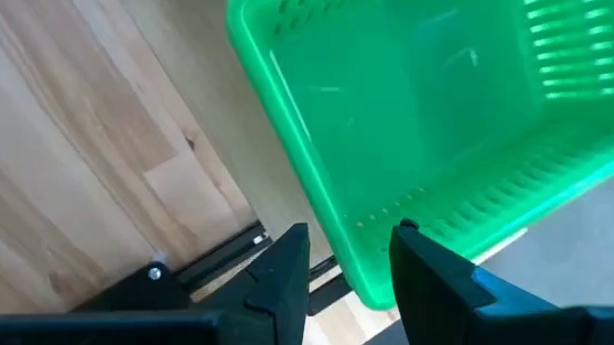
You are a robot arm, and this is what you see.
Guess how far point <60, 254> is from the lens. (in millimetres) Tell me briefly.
307 millimeters from the camera.
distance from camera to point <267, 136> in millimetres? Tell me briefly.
Maybe 178 millimeters.
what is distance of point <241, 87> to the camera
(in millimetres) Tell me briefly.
About 170 millimeters.
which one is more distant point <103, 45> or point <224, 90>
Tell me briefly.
point <103, 45>
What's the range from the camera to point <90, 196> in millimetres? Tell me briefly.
I'd say 304 millimeters.
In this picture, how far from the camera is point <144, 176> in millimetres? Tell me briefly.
Looks like 311 millimeters.
